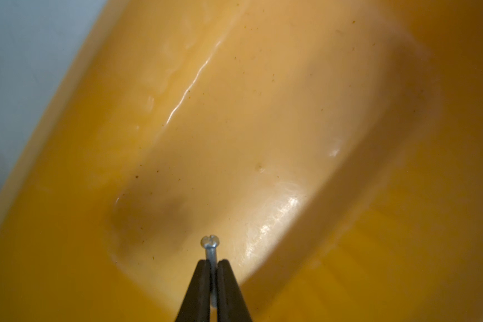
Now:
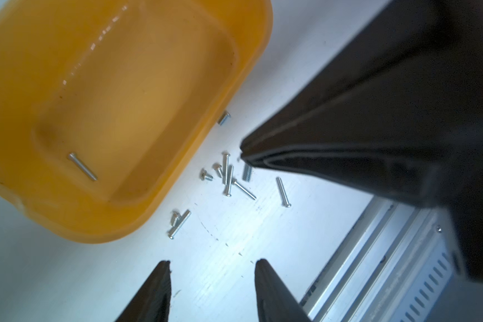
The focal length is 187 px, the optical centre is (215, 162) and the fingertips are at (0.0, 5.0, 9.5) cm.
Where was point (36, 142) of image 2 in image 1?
[108, 243]
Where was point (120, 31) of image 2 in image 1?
[224, 62]
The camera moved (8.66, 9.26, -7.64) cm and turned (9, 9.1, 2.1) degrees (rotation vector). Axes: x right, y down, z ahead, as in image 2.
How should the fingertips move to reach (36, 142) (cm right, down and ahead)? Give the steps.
Same point in image 1: (108, 243)
Lens distortion: small
With the camera's turn undone = (108, 243) rotated by (-9, -9.1, -2.1) degrees = (55, 299)
Shift in y = 299 − 142 = 157 px
Pixels from centre = 299 − 162 = 137 px
Depth = (focal length × move down − pixels from centre × move ahead) / shift = (187 × 9.26 − 137 × (-7.64)) / 157 = (1731.62 − (-1046.68)) / 157 = 2778.3 / 157 = 17.7 cm
Right of the camera = (x − centre x) × depth / focal length = (36 − 215) × 17.7 / 187 = -16.9 cm
Down from the camera = (y − centre y) × depth / focal length = (142 − 162) × 17.7 / 187 = -1.9 cm
Offset = (right, down, depth) − fingertips = (-16.9, -1.9, 17.7) − (0.0, 5.0, 9.5) = (-16.9, -6.9, 8.2) cm
Would the fingertips close on that exact spot? no
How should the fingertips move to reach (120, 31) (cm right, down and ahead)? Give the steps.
Same point in image 1: (224, 62)
Lens distortion: small
With the camera's turn undone = (224, 62) rotated by (-9, -9.1, -2.1) degrees = (192, 97)
Shift in x = 192 − 120 = 72 px
Pixels from centre = 192 − 215 = -23 px
Depth = (focal length × move right − pixels from centre × move ahead) / shift = (187 × 8.66 − (-23) × (-7.64)) / 72 = (1619.42 − 175.72) / 72 = 1443.7 / 72 = 20.1 cm
Right of the camera ≈ -10.3 cm
Down from the camera ≈ -13.2 cm
Offset = (right, down, depth) − fingertips = (-10.3, -13.2, 20.1) − (0.0, 5.0, 9.5) = (-10.3, -18.2, 10.6) cm
Would the fingertips close on that exact spot? no
